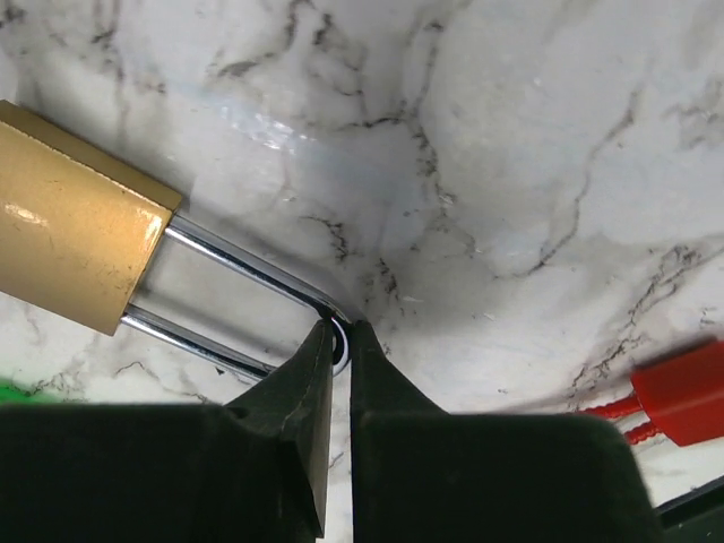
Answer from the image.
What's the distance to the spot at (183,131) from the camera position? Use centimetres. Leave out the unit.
11

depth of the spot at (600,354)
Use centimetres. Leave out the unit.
15

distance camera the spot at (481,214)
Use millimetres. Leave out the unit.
121

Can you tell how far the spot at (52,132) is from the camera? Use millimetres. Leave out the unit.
109

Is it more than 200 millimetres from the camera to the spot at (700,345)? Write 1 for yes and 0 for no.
0

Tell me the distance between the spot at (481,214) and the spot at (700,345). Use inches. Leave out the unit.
4

